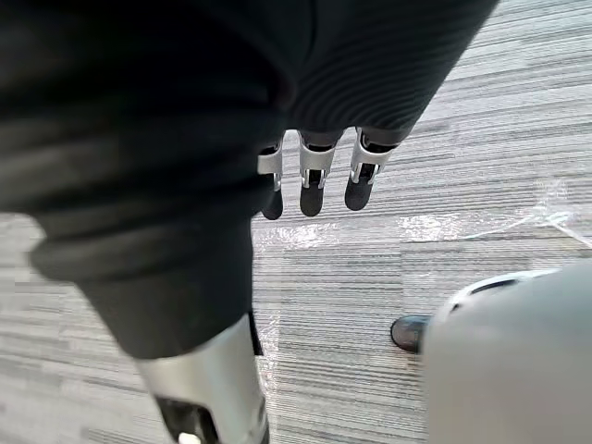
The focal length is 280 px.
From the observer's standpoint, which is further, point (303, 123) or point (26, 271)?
point (26, 271)

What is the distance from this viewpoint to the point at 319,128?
9.7 centimetres

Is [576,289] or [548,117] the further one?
[548,117]

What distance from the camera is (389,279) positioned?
54.8 centimetres

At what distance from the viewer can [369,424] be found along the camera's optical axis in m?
0.507

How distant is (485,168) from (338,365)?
47.4 cm

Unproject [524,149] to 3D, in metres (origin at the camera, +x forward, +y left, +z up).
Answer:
(0.521, -0.441, 0.158)

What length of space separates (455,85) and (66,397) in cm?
125.3

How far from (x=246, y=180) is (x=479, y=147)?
640mm

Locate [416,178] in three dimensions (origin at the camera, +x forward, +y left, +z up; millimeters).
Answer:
(573, -262, 112)

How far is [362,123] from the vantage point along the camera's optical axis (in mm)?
100

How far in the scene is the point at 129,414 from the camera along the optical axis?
0.684m

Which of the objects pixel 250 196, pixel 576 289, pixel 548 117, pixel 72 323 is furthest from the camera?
pixel 72 323

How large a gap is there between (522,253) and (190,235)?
60.9 cm

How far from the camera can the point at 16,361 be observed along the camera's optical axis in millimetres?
880

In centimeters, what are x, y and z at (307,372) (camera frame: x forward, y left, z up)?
(56.2, -3.8, -27.8)

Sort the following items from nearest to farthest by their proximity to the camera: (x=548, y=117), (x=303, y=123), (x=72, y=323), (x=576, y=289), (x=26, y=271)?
(x=303, y=123) < (x=576, y=289) < (x=548, y=117) < (x=72, y=323) < (x=26, y=271)

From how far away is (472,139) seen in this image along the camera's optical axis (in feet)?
1.820

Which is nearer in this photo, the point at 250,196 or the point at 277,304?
the point at 250,196

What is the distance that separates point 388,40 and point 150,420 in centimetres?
84.6

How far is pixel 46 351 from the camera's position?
840mm

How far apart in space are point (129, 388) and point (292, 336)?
0.460 m

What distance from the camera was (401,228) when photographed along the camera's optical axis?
56.1cm
